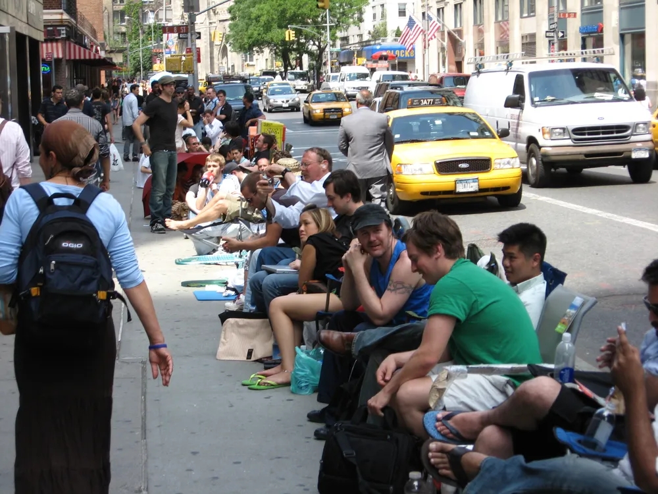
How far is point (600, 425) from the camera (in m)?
3.44
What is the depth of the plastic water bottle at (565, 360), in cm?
422.7
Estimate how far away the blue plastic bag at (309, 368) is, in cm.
616.8
